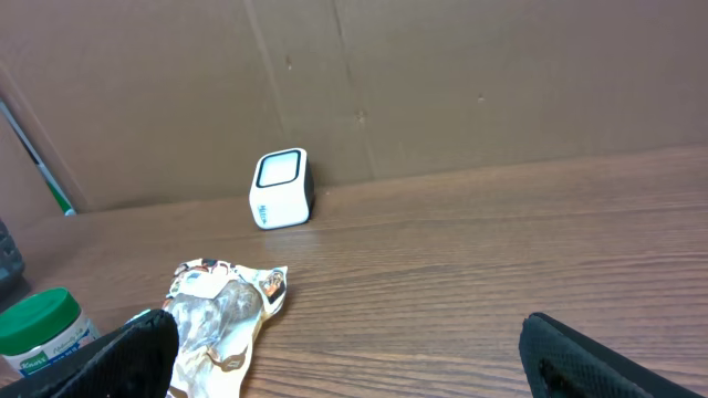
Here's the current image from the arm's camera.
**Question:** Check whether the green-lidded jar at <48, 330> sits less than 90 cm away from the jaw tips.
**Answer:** yes

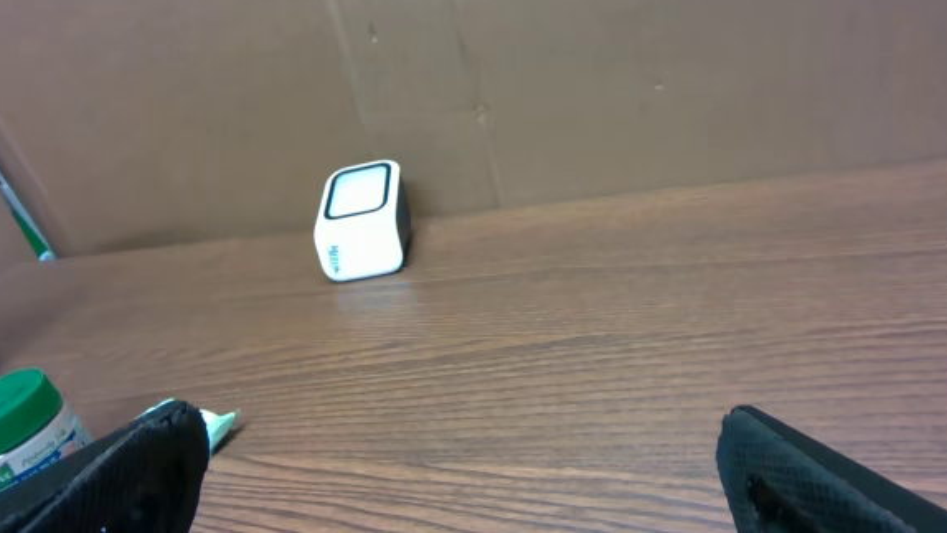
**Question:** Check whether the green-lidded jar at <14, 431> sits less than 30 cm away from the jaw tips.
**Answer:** no

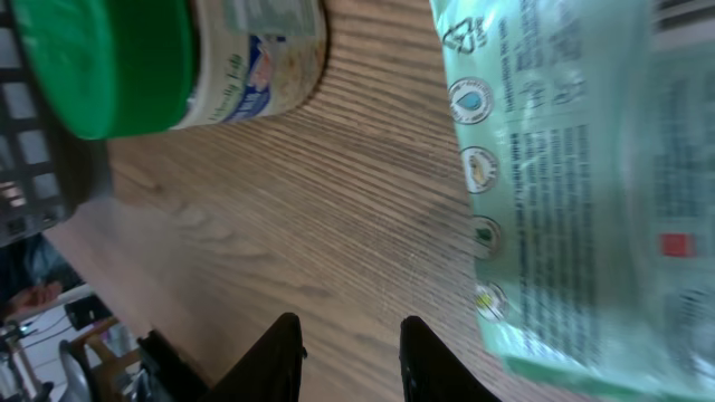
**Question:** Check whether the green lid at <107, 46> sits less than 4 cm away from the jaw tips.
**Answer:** no

